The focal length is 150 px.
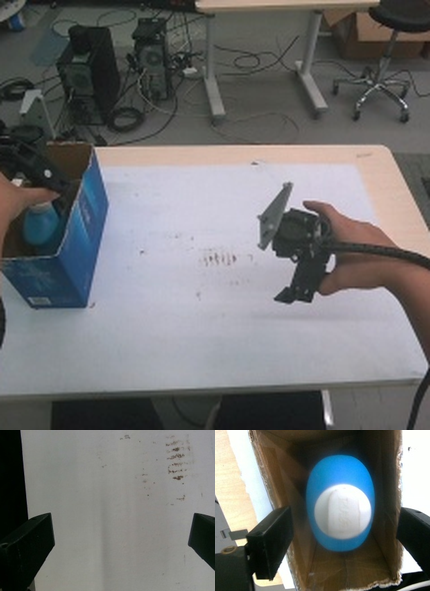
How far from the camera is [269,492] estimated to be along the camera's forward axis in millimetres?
115

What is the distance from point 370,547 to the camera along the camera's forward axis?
0.172m

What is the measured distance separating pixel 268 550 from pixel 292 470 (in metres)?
0.120

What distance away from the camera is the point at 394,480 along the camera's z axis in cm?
10.6

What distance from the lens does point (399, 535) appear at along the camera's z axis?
90 millimetres

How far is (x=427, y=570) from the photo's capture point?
71mm

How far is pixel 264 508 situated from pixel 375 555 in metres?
0.235

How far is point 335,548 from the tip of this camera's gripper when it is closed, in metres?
0.027

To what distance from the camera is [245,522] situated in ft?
1.083

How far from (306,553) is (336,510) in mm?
85

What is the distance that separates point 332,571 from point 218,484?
0.296 meters

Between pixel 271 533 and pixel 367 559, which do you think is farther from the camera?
pixel 367 559

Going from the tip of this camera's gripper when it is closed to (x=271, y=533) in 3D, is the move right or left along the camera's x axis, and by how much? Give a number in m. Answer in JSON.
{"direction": "left", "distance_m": 0.042}

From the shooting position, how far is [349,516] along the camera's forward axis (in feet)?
0.351

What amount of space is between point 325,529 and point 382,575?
0.247 feet

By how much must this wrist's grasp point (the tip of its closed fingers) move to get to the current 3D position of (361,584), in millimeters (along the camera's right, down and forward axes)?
(21, 62, 21)

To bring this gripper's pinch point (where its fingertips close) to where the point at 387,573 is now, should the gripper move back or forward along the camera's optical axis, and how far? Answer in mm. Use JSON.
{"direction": "forward", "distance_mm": 22}

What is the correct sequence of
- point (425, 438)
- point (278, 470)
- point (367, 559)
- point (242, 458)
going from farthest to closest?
point (242, 458) → point (425, 438) → point (367, 559) → point (278, 470)

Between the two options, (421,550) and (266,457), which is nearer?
(421,550)

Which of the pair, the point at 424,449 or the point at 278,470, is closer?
the point at 278,470

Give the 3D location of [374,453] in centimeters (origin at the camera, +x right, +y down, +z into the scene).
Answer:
(5.2, -5.8, 14.5)

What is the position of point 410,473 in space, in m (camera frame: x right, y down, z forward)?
(0.156, -0.067, 0.250)

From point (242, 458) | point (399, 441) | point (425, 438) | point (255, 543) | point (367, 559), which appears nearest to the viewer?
point (255, 543)

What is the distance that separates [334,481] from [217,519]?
50.41 inches

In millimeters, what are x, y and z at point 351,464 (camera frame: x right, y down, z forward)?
(23, -37, 115)

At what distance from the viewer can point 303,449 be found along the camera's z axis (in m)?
0.243

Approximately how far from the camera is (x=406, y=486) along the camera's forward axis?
0.257 meters
